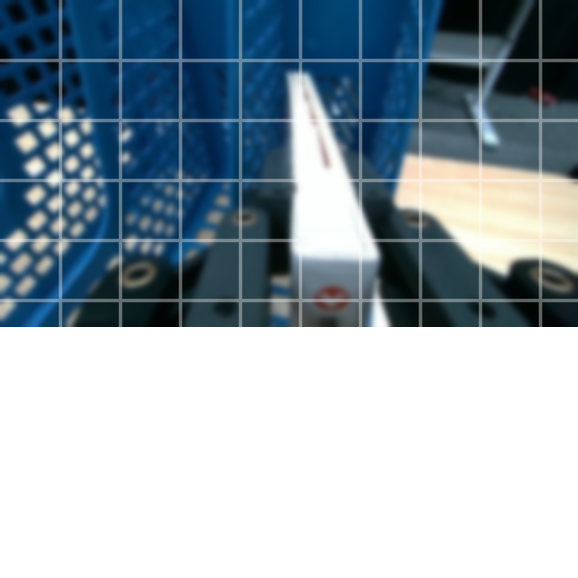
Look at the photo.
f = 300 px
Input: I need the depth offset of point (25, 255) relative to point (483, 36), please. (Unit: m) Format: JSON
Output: {"answer_m": -1.235}
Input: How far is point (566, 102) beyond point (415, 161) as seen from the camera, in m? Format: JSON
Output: {"answer_m": 1.234}
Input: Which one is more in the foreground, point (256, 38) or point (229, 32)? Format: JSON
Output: {"answer": "point (229, 32)"}
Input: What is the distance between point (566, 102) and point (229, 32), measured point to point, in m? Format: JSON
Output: {"answer_m": 2.146}
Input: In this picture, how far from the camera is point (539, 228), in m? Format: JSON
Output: {"answer_m": 0.294}
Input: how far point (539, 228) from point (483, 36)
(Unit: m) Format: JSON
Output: {"answer_m": 1.597}
